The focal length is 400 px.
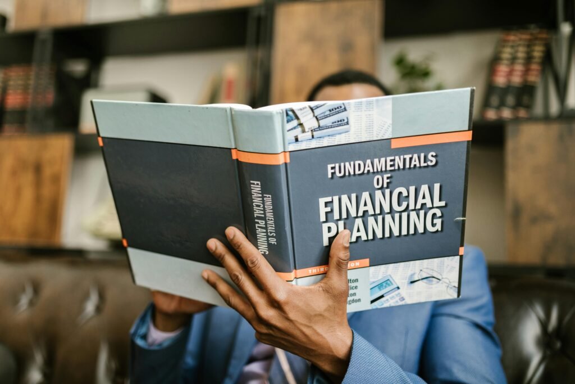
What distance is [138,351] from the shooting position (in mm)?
825

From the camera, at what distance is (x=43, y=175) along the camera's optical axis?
1610 millimetres

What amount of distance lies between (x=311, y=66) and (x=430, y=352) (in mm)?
972

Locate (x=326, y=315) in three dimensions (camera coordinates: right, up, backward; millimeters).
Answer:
(56, -177, -575)

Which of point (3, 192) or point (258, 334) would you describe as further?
point (3, 192)

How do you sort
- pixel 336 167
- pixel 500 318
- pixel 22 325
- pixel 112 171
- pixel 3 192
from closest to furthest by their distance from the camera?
pixel 336 167, pixel 112 171, pixel 500 318, pixel 22 325, pixel 3 192

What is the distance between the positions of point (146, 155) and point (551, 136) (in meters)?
1.12

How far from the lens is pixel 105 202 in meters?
1.71

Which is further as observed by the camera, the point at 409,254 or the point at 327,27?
the point at 327,27

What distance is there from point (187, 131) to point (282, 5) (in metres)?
1.06

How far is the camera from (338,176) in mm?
536

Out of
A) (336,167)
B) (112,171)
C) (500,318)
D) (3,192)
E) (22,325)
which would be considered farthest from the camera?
(3,192)

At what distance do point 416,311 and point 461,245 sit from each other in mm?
263

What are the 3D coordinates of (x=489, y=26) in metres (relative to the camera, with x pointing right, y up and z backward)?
(0.76, 0.62, -1.49)

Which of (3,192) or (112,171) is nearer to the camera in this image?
(112,171)

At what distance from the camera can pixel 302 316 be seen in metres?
0.57

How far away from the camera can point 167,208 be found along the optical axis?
2.05 ft

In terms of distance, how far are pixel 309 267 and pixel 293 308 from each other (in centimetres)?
6

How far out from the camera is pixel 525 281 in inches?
40.3

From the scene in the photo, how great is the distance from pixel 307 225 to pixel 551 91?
4.14 feet

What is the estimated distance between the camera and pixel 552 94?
54.0 inches

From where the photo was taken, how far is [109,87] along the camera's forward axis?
1.98 meters

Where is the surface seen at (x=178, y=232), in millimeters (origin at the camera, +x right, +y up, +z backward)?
(-172, -64, -633)
